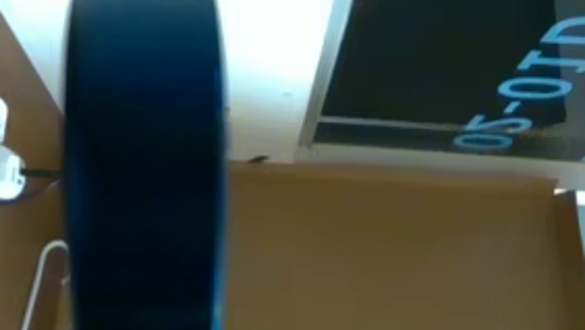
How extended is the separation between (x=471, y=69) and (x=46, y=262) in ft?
2.030

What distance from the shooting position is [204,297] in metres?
0.056

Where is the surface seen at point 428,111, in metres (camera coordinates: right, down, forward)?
(0.184, -0.078, 1.001)

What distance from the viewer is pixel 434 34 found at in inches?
31.26

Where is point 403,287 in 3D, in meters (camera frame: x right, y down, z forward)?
(0.155, 0.177, 1.068)

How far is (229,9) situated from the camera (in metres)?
0.698

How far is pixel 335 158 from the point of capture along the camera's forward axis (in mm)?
1151

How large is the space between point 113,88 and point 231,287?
40.02 inches

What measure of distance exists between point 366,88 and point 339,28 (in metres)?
0.170

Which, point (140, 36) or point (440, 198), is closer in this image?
point (140, 36)

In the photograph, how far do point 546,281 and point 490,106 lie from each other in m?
0.282

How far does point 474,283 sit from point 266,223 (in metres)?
0.310

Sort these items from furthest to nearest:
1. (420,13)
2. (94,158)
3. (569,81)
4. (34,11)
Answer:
(569,81) → (420,13) → (34,11) → (94,158)

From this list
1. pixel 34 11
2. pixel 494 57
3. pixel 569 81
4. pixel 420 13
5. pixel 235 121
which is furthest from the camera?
pixel 235 121

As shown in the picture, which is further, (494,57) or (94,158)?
(494,57)

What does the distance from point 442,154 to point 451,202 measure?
0.084m

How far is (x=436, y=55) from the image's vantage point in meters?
0.844

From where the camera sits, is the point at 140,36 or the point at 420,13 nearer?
the point at 140,36

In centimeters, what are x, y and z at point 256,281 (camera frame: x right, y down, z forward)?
(-5.9, 17.4, 105.2)

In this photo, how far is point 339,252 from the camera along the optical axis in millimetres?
1078

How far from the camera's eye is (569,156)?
1157 mm

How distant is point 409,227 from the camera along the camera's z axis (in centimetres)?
110.1

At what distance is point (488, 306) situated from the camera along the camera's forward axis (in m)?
1.069
